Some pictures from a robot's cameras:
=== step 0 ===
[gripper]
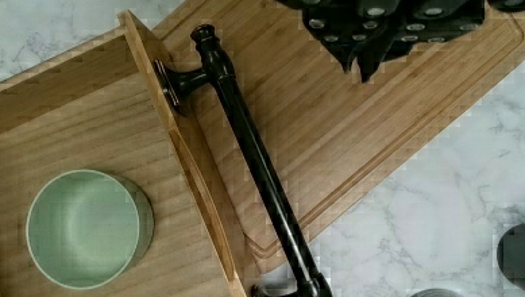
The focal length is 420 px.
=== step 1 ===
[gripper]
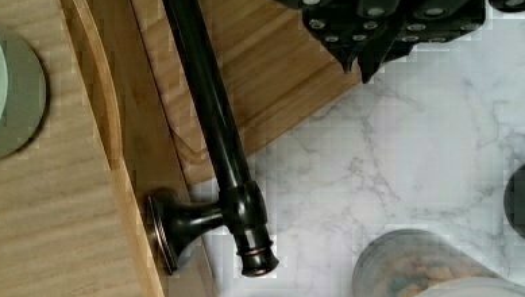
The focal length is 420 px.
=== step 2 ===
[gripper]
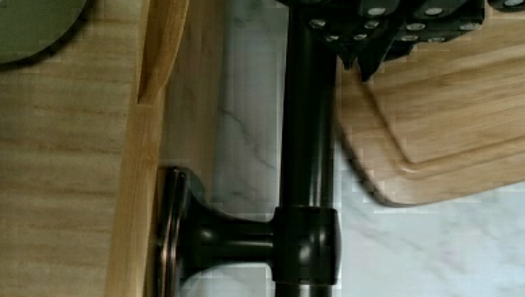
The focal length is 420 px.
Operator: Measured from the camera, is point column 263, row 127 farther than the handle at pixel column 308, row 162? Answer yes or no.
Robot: Yes.
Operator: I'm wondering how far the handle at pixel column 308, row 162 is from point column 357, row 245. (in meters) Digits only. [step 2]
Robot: 0.127
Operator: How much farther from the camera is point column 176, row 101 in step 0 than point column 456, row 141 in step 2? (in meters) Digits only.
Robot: 0.145
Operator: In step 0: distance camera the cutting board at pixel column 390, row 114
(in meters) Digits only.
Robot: 0.451
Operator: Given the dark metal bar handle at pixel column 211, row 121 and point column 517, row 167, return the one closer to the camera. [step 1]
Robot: dark metal bar handle at pixel column 211, row 121
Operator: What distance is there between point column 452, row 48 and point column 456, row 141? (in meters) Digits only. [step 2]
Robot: 0.058
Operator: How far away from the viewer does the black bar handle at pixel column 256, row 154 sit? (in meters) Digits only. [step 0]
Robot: 0.385
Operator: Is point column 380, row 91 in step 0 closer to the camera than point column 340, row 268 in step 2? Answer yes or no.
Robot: No.
